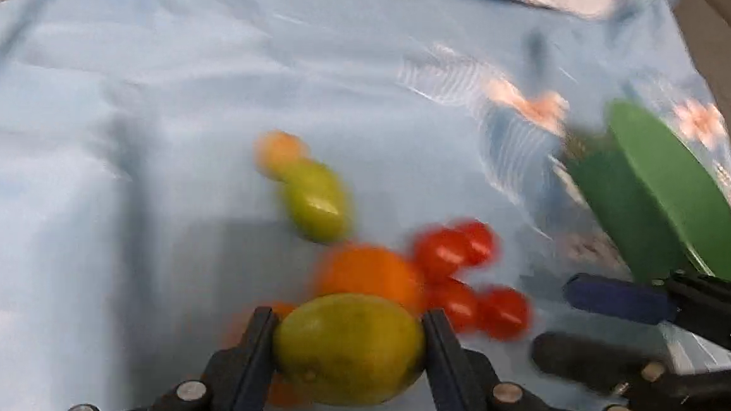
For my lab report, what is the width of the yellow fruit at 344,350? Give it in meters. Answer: Probably around 0.04 m.
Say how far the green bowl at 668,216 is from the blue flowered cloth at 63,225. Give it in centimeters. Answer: My estimate is 32 cm.
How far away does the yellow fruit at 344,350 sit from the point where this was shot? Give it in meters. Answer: 0.10 m from the camera.
